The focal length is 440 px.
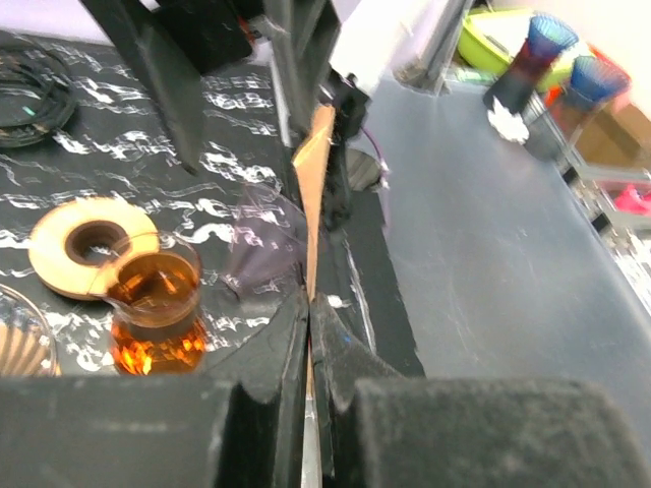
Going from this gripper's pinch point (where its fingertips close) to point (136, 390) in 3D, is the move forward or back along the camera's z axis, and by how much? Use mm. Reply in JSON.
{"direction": "back", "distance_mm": 116}

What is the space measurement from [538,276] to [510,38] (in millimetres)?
791

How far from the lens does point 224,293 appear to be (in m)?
0.474

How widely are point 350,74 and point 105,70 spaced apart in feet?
1.274

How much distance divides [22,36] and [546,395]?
84.7cm

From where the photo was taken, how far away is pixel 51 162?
518 mm

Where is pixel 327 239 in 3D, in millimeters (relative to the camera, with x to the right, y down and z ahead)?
(2, -6, 560)

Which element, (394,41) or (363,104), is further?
(363,104)

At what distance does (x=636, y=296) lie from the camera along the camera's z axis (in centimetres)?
65.2

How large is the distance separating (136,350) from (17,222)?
229 mm

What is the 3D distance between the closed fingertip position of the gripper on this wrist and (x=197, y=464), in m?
0.118

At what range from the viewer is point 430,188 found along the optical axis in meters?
0.676

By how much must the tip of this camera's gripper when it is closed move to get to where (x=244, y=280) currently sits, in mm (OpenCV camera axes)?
(-82, 20, 331)

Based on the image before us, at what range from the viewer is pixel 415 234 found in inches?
23.85

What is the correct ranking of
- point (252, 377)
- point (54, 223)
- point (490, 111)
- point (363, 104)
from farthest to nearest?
point (490, 111)
point (363, 104)
point (54, 223)
point (252, 377)

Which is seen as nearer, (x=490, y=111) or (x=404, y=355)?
(x=404, y=355)

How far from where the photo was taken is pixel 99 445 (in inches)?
1.20

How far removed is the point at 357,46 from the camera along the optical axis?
1.647ft

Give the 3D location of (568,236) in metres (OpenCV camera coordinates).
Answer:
(0.380, -0.012, 0.695)

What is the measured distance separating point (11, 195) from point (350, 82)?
40.3 centimetres

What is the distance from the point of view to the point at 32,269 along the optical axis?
432 mm

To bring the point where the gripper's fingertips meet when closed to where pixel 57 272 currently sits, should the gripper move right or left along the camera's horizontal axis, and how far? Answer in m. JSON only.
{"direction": "left", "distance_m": 0.250}

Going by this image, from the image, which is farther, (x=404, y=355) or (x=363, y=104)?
(x=363, y=104)

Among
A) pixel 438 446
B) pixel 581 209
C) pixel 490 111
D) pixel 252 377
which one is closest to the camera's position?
pixel 438 446

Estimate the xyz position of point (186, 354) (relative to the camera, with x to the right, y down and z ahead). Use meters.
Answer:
(-0.125, 0.099, 0.391)

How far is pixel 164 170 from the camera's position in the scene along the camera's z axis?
0.558 m

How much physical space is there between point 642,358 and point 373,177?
0.430 metres
